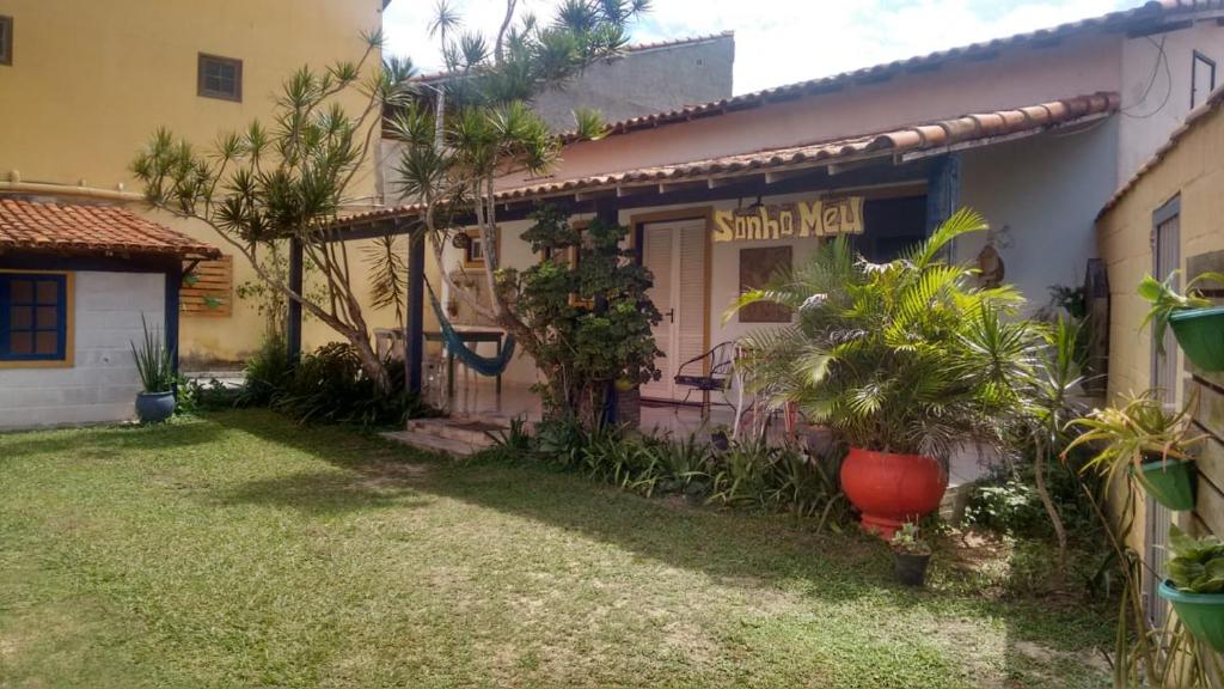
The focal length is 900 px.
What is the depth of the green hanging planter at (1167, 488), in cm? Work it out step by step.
Opposite edges: (1140, 479), (1195, 479)
Real span ≈ 16.3 cm
Apparent span = 1195 − 1140 = 55 px
Distance from the camera = focal length × real span / apparent span = 900 × 16.3 / 55 = 266.7 cm
